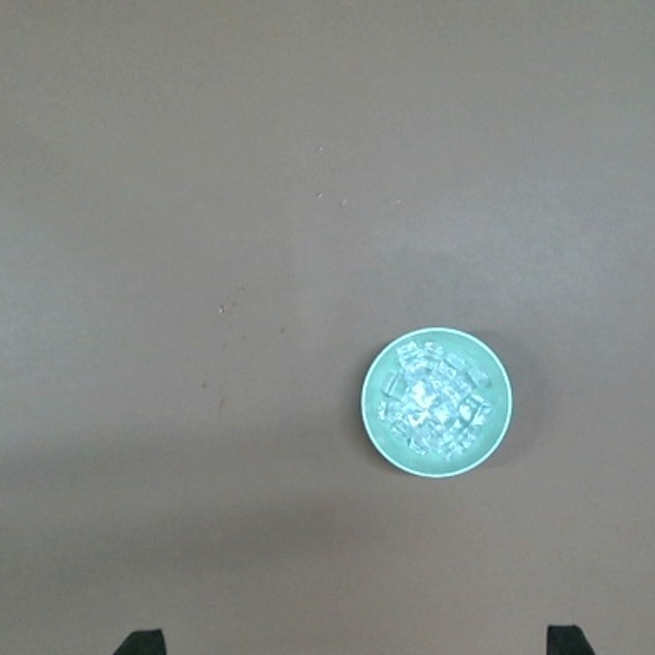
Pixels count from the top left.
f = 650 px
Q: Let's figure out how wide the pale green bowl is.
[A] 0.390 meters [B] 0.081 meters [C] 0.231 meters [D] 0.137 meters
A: D
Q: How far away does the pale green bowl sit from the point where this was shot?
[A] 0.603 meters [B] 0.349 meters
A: A
